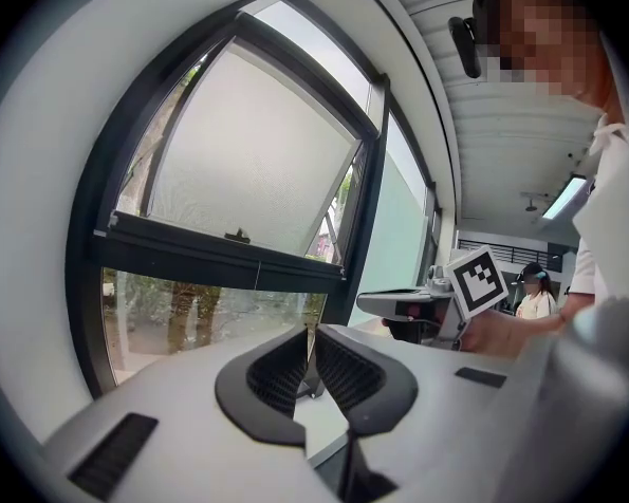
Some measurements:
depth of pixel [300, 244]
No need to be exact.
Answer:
About 93 cm.
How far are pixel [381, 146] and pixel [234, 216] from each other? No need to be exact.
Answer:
About 83 cm.
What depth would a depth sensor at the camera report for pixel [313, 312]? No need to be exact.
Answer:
About 83 cm.
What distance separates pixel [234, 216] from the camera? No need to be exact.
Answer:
About 64 cm.
